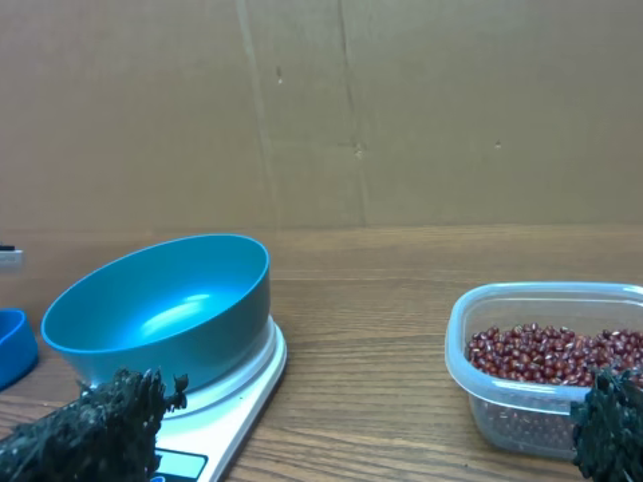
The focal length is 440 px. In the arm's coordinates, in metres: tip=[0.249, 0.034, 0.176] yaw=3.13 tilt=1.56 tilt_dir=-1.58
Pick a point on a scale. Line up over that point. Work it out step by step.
Scale: pixel (202, 434)
Where the gripper would land: below the picture
Error right in the picture ~ -0.140 m
Error up in the picture ~ 0.143 m
Picture right, in the arm's axes = (cos(yaw), sin(yaw)) = (cos(3.13), sin(3.13)) = (-1.000, 0.012)
Picture up, in the arm's axes = (-sin(yaw), cos(yaw)) = (-0.012, -1.000)
Move = error right * picture right + error up * picture up = -0.140 * (-1.000, 0.012) + 0.143 * (-0.012, -1.000) = (0.138, -0.145) m
Target = tip + move = (0.249, 0.034) + (0.138, -0.145) = (0.387, -0.111) m
Length of the move = sqrt(0.138**2 + (-0.145)**2) = 0.200 m
Lined up already (within 0.02 m)? 0.200 >= 0.02, so no
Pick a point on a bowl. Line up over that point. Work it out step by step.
Bowl: pixel (168, 312)
Where the gripper would land: below the picture
Error right in the picture ~ -0.214 m
Error up in the picture ~ 0.268 m
Picture right, in the arm's axes = (cos(yaw), sin(yaw)) = (cos(3.13), sin(3.13)) = (-1.000, 0.012)
Picture up, in the arm's axes = (-sin(yaw), cos(yaw)) = (-0.012, -1.000)
Move = error right * picture right + error up * picture up = -0.214 * (-1.000, 0.012) + 0.268 * (-0.012, -1.000) = (0.211, -0.271) m
Target = tip + move = (0.249, 0.034) + (0.211, -0.271) = (0.460, -0.237) m
Length of the move = sqrt(0.211**2 + (-0.271)**2) = 0.343 m
Lined up already (within 0.02 m)? 0.343 >= 0.02, so no
